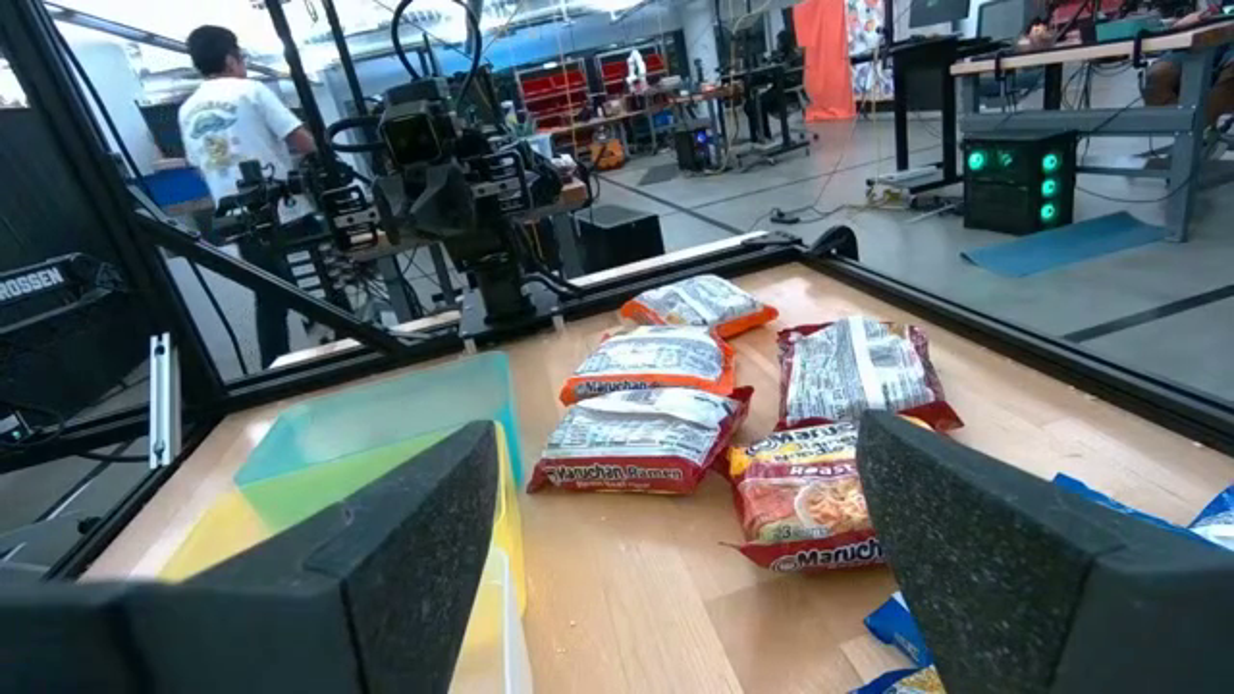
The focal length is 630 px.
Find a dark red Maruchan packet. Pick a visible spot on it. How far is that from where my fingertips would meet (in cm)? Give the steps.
Where the fingertips would meet: pixel (675, 450), depth ≈ 10.9 cm
Dark red Maruchan packet: pixel (637, 440), depth ≈ 40.1 cm
Forward = object depth - fingertip depth = 40.1 - 10.9 = 29.2 cm
Right of the fingertips ≈ 0.4 cm
Down from the fingertips ≈ 4.3 cm
Straight-line distance = √(forward² + right² + down²) = √(29.2² + 0.4² + 4.3²) = 29.5 cm
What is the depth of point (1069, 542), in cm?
6.3
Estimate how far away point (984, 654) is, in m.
0.075
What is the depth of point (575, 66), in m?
4.230
